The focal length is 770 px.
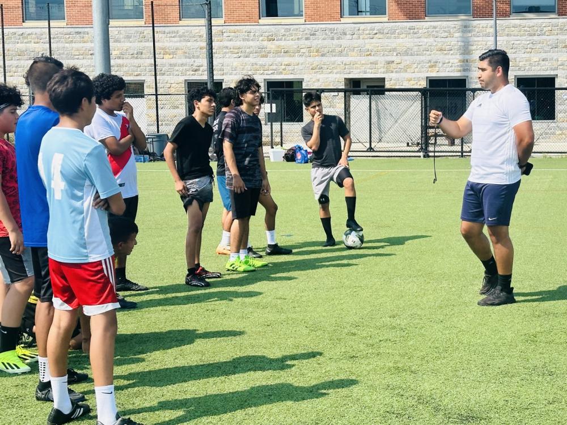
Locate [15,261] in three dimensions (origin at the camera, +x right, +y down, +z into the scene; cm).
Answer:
(-182, 33, 519)

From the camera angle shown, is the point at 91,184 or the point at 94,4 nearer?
the point at 91,184

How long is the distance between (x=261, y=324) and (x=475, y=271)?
289 cm

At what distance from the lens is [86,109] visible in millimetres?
4102

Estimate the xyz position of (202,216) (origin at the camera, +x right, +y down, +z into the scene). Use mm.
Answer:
(-836, 44, 7934)

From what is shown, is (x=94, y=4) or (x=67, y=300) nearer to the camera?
(x=67, y=300)

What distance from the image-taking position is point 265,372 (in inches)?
198

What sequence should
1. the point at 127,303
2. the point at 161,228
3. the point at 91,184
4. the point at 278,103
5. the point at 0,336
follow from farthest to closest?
the point at 278,103
the point at 161,228
the point at 127,303
the point at 0,336
the point at 91,184

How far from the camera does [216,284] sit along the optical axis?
25.6ft

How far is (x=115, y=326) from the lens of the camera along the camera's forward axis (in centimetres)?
408

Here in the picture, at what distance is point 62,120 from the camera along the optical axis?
4.08 m

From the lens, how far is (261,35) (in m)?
30.7

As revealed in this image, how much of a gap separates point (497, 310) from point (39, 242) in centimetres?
382

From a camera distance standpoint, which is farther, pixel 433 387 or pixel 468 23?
pixel 468 23

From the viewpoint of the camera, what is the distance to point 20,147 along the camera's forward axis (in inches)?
187

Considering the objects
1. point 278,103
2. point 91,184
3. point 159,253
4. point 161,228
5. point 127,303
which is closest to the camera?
point 91,184

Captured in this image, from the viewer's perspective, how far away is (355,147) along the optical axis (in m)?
29.1

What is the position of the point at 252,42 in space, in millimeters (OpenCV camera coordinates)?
(-1262, -6834, 30750)

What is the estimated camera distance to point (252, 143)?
8195 millimetres

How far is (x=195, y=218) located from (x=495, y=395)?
4001 mm

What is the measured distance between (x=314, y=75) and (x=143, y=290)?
78.8 ft

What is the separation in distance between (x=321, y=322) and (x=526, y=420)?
233 cm

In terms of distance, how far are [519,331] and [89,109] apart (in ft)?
11.9
